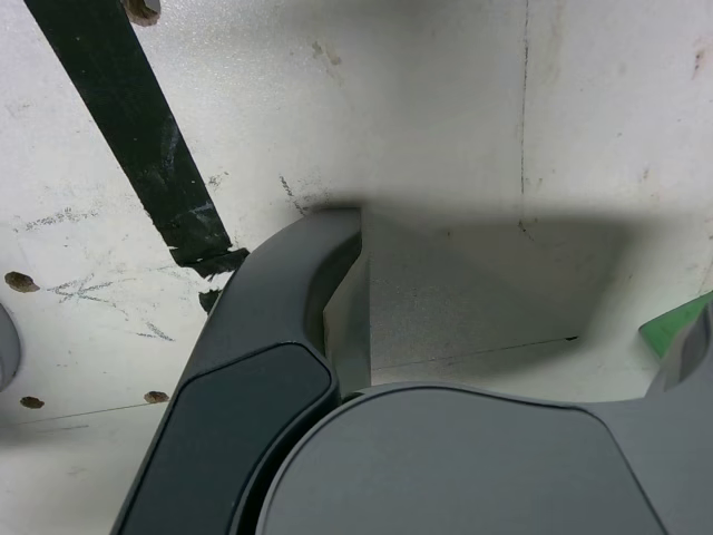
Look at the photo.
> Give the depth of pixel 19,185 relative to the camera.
11.8cm
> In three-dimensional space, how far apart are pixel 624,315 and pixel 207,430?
15.8cm
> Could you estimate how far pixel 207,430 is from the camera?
6.4cm
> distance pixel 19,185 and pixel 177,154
4.6cm
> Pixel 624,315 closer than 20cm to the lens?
yes
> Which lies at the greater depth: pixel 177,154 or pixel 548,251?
pixel 548,251
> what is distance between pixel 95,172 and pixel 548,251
13.7cm
